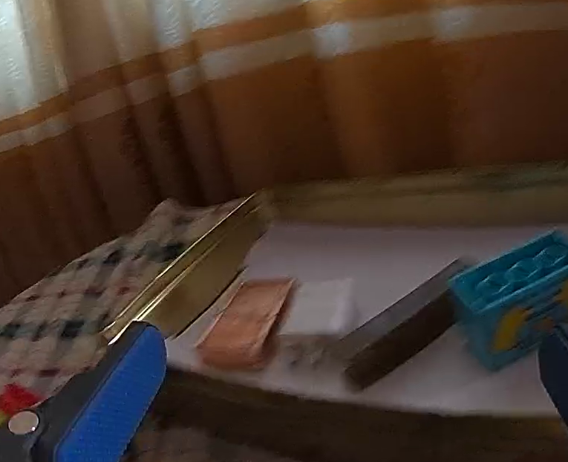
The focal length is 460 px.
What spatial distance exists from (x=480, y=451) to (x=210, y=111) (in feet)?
1.791

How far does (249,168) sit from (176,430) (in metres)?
0.412

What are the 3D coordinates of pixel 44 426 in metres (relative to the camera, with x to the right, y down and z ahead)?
(-0.045, 0.036, 0.070)

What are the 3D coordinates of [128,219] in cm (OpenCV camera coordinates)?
(-25.6, -1.6, 72.1)

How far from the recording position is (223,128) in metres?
0.582

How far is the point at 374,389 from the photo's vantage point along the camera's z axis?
0.216 metres

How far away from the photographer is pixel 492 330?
182 millimetres

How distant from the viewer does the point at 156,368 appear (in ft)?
0.352

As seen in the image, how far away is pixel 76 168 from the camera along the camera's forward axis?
755 mm

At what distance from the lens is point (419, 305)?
22.2 cm

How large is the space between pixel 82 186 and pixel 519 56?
2.358 ft

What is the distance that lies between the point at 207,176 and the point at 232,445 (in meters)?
0.477

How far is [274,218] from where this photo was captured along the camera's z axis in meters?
0.392

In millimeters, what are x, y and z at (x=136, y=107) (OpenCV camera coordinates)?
(-227, -181, 650)

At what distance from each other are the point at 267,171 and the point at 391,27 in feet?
0.805

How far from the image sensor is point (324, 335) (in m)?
0.239

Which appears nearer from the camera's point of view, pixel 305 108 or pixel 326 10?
pixel 326 10

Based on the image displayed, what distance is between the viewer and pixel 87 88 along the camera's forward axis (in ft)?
2.036

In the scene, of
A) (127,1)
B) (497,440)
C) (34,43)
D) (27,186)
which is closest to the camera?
(497,440)

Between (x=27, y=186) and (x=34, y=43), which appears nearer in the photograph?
(x=34, y=43)

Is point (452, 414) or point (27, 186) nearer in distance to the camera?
point (452, 414)

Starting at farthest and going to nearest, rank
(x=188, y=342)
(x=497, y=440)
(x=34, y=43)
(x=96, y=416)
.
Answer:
1. (x=34, y=43)
2. (x=188, y=342)
3. (x=497, y=440)
4. (x=96, y=416)
